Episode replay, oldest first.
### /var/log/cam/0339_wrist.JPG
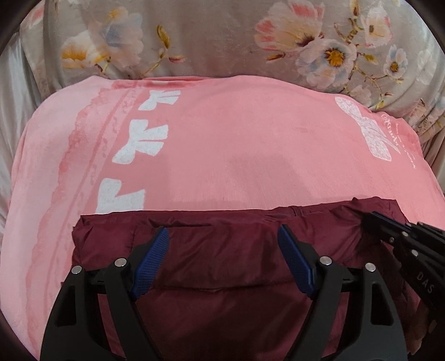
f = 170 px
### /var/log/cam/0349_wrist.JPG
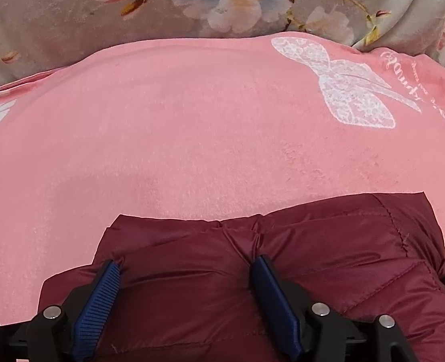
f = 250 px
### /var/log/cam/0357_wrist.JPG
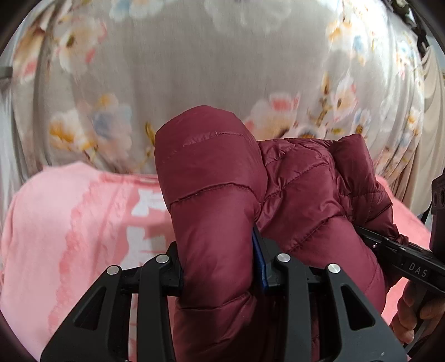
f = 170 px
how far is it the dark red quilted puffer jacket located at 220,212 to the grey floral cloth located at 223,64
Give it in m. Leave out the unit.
0.347
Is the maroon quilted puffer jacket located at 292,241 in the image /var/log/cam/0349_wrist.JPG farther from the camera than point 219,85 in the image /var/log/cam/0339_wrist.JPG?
No
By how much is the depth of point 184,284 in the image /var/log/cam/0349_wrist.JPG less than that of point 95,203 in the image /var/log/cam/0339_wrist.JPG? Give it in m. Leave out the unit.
0.084
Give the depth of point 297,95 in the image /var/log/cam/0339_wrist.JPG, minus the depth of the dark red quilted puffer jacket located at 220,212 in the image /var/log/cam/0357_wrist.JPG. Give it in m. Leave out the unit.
0.301
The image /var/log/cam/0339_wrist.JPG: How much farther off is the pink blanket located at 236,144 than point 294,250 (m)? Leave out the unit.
0.204
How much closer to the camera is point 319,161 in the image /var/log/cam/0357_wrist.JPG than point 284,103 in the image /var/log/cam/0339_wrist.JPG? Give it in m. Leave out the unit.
0.217
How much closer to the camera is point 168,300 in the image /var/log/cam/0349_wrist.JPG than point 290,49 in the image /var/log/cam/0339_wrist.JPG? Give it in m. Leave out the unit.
0.209
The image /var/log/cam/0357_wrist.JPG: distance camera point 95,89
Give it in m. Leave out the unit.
0.272
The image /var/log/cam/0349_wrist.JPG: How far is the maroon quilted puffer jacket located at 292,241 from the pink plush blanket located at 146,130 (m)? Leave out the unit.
0.180
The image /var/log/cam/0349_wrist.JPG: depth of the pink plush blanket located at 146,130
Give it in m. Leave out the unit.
0.241
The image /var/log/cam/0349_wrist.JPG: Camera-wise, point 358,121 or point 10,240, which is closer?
point 10,240
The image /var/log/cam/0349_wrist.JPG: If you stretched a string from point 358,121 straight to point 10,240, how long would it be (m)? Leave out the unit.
0.386
